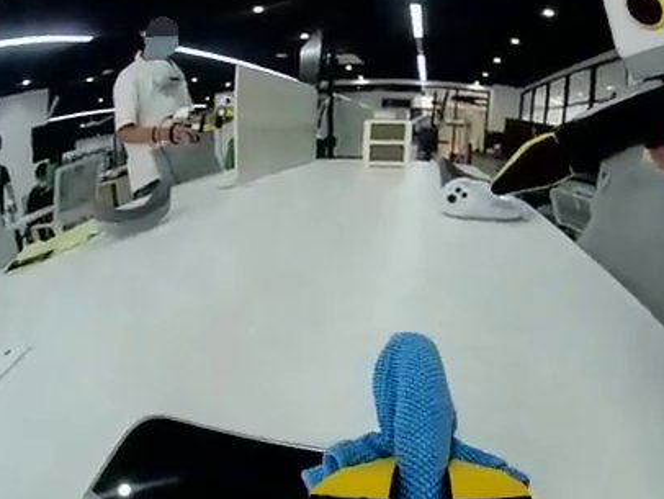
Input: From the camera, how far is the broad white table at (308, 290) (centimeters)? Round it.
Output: 29
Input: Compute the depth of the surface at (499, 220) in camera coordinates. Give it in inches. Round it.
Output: 20
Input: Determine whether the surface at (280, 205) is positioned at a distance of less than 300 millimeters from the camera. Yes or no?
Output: no
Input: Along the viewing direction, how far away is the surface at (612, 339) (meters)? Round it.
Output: 0.19
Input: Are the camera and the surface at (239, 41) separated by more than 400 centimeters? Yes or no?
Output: yes
